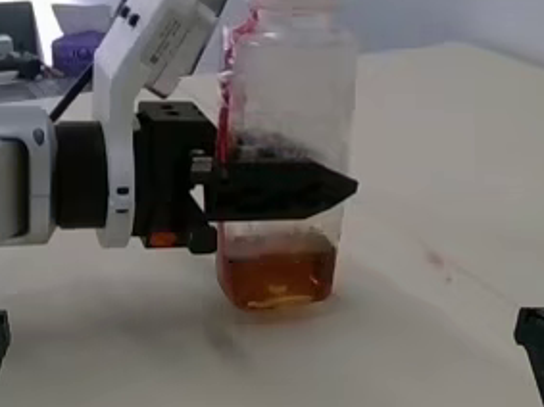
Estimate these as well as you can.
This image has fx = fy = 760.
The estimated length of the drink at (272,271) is 5.9 centimetres.
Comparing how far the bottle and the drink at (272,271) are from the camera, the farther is the drink.
